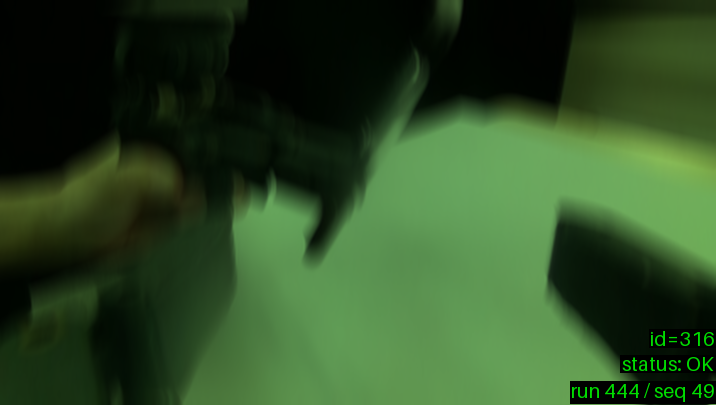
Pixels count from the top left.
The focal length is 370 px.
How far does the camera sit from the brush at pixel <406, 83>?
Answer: Close to 13.9 centimeters.
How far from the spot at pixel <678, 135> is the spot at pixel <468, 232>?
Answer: Looks like 138.2 centimeters.
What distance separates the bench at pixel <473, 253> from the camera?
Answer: Roughly 30.7 centimeters from the viewpoint.
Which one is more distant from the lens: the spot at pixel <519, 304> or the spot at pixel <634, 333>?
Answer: My answer is the spot at pixel <519, 304>.
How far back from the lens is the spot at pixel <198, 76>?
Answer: Its depth is about 19.4 centimeters.
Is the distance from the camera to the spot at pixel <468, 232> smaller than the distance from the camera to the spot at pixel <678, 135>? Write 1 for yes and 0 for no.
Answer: 1
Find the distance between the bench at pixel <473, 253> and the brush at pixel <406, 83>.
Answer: Around 20.6 centimeters.
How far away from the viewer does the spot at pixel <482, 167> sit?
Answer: I'd estimate 42.8 centimeters.
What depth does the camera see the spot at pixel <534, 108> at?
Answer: Roughly 128.5 centimeters.
